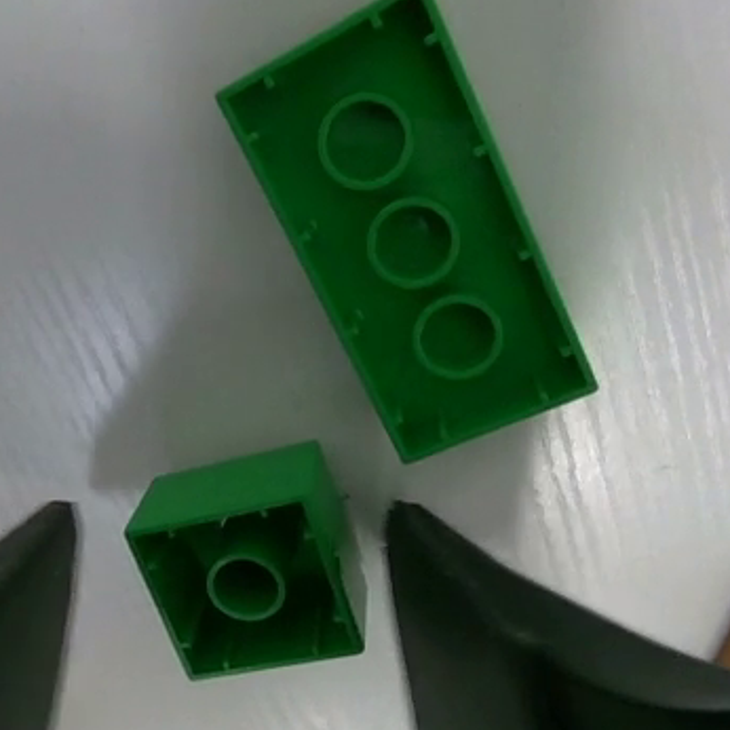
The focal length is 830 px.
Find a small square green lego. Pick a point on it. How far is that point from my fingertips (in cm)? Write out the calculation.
Where the fingertips would meet: pixel (229, 519), depth ~ 14.9 cm
Small square green lego: pixel (241, 545), depth ~ 13.4 cm
Ahead = object depth - fingertip depth = 13.4 - 14.9 = -1.5 cm
Right of the fingertips ~ 0.2 cm
Down from the fingertips ~ 0.2 cm
Total distance = sqrt(ahead**2 + right**2 + down**2) = sqrt((-1.5)**2 + 0.2**2 + 0.2**2) = 1.5 cm
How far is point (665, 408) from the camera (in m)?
0.134
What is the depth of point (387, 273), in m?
0.122
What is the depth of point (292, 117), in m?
0.118
